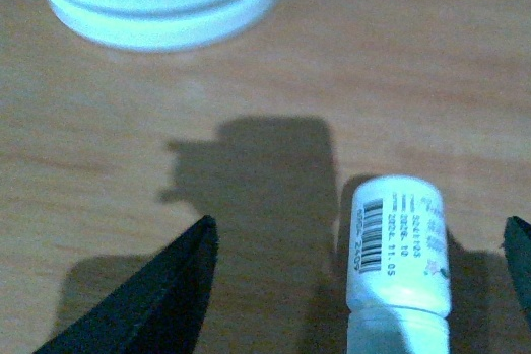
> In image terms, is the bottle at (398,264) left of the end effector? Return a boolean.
False
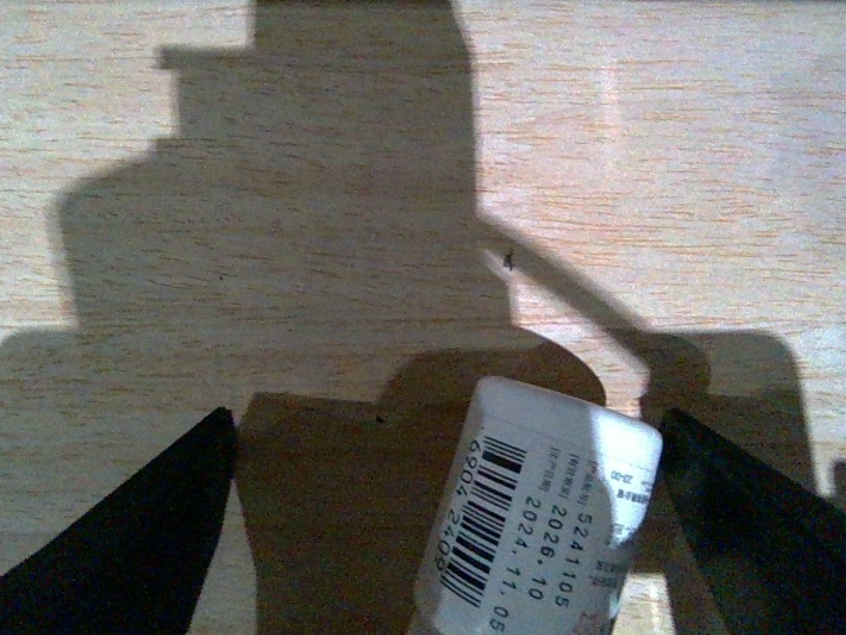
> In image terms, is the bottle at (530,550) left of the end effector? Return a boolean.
False
